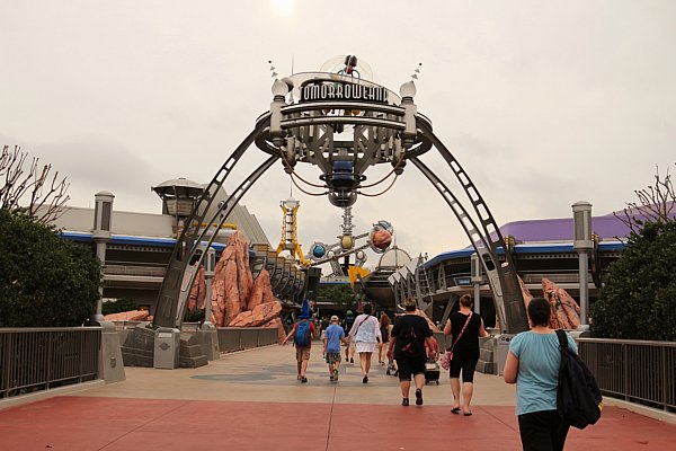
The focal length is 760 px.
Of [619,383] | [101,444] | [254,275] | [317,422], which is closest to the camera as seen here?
[101,444]

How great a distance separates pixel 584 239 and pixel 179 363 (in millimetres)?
10786

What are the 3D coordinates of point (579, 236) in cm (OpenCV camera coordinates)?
(576, 26, 1814)

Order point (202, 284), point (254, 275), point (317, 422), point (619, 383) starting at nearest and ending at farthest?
point (317, 422) < point (619, 383) < point (202, 284) < point (254, 275)

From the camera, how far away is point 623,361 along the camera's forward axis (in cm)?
1186

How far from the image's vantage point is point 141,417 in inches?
385

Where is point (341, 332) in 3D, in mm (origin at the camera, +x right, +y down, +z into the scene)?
(85, 2290, 16375)

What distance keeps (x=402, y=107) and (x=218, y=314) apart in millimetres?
41863

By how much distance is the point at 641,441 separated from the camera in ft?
27.9

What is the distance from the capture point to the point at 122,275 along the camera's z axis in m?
78.1

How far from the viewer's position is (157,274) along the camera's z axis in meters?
79.3

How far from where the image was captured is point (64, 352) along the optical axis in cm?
1263

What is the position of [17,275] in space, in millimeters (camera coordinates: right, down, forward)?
(-4964, 776, 11789)

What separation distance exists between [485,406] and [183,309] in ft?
36.6

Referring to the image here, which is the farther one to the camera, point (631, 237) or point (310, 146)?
point (310, 146)

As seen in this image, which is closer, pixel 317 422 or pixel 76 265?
pixel 317 422

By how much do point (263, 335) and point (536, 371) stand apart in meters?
37.6

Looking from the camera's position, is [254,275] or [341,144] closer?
[341,144]

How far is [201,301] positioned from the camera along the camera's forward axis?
2530 inches

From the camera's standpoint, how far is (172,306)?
2055cm

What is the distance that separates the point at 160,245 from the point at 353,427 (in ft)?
238

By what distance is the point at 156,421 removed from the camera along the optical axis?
950 cm

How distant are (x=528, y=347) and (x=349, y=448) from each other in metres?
3.09
